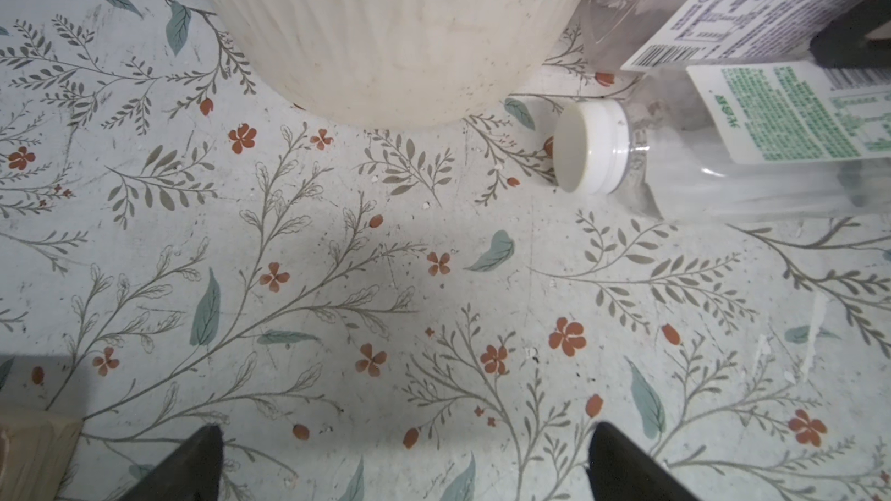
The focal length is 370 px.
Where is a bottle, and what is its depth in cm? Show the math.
Location: (643, 148)
Endpoints: (741, 66), (744, 221)
Span in the image = √((744 - 741)² + (221 - 66)²) = 155 px
Physical span ≈ 6.9 cm
Depth = focal length · physical span / span in the image = 370 · 6.9 / 155 = 16.5 cm
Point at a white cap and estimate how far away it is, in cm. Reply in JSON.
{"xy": [592, 136], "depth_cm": 16.2}
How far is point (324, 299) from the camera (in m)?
0.183
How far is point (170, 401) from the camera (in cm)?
17.3
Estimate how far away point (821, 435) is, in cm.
16.0
